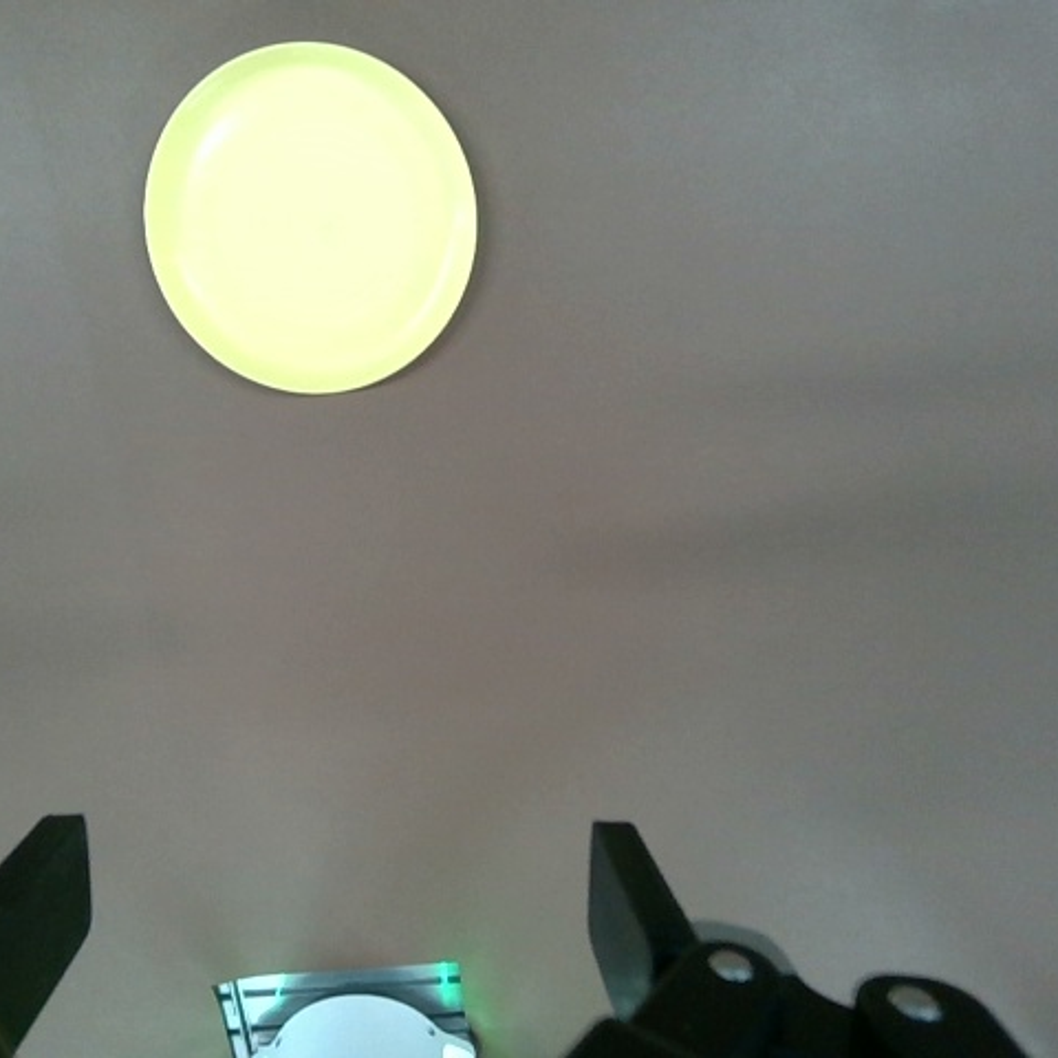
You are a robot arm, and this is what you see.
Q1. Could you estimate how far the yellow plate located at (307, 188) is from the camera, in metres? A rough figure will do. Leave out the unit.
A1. 0.48

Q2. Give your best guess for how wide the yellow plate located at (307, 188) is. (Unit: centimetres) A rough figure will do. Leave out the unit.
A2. 18

